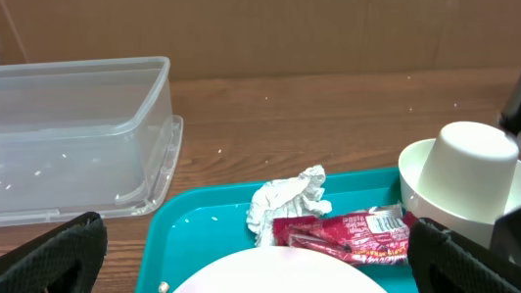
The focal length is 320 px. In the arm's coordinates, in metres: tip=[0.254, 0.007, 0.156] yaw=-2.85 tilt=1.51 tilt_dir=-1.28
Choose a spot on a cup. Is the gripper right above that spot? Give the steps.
Cup: at (467, 171)
Spot straight below the gripper: below the picture
Error right in the picture ≈ 0.164 m
Error up in the picture ≈ 0.129 m
Picture right, in the arm's axes = (cos(yaw), sin(yaw)) = (cos(-2.85), sin(-2.85)) = (-0.958, -0.287)
Picture up, in the arm's axes = (-sin(yaw), cos(yaw)) = (0.287, -0.958)
Move = error right · picture right + error up · picture up = 0.164 · (-0.958, -0.287) + 0.129 · (0.287, -0.958) = (-0.120, -0.171) m
Goal = tip + move = (0.254, 0.007) + (-0.120, -0.171) = (0.134, -0.164) m
Distance to move = √((-0.120)² + (-0.171)²) = 0.209 m
Lined up (within 0.02 m)? 0.209 ≥ 0.02, so no
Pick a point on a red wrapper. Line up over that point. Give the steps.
Red wrapper: at (360, 237)
Spot straight below the gripper: below the picture
Error right in the picture ≈ 0.086 m
Error up in the picture ≈ 0.119 m
Picture right, in the arm's axes = (cos(yaw), sin(yaw)) = (cos(-2.85), sin(-2.85)) = (-0.958, -0.287)
Picture up, in the arm's axes = (-sin(yaw), cos(yaw)) = (0.287, -0.958)
Move = error right · picture right + error up · picture up = 0.086 · (-0.958, -0.287) + 0.119 · (0.287, -0.958) = (-0.048, -0.139) m
Goal = tip + move = (0.254, 0.007) + (-0.048, -0.139) = (0.206, -0.132) m
Distance to move = √((-0.048)² + (-0.139)²) = 0.147 m
Already lined up (within 0.02 m)? 0.147 ≥ 0.02, so no
